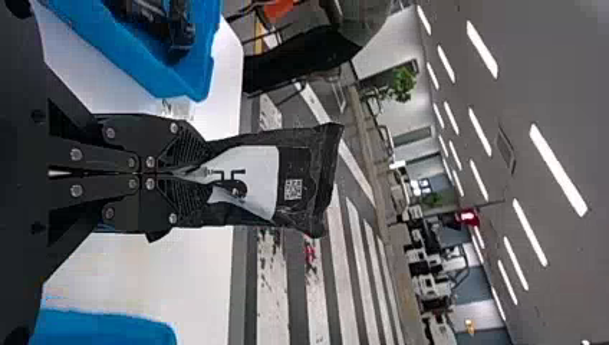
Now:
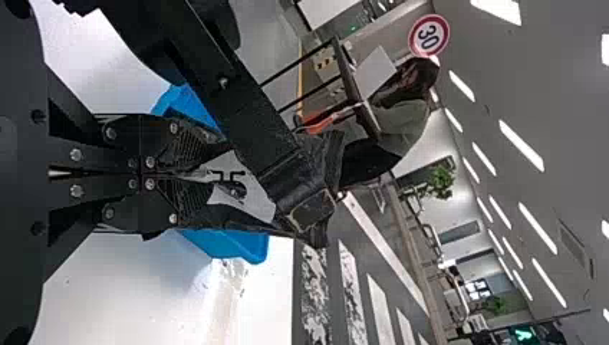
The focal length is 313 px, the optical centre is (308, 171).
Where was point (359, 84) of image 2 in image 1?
out of view
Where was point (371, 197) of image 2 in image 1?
[332, 97]
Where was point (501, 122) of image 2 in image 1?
[469, 24]
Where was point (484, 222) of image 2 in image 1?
[436, 127]
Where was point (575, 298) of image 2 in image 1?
[496, 192]
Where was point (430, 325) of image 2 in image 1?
[375, 214]
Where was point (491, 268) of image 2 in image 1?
[436, 169]
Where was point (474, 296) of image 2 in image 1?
[417, 193]
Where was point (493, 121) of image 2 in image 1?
[461, 22]
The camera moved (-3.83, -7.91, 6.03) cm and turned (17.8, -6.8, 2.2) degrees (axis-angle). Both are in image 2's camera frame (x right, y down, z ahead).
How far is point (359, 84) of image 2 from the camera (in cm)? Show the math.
In image 1: out of view, so can't triangulate
Depth by eye ~ 180.1 cm
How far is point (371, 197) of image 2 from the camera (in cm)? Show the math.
In image 1: (332, 97)
Lens distortion: small
Without the rotation = (332, 97) rotated by (-17.8, 6.8, -2.2) degrees = (368, 194)
Parallax in x = 368 - 371 = -3 px, too small to triangulate
Depth by eye ~ 590.9 cm
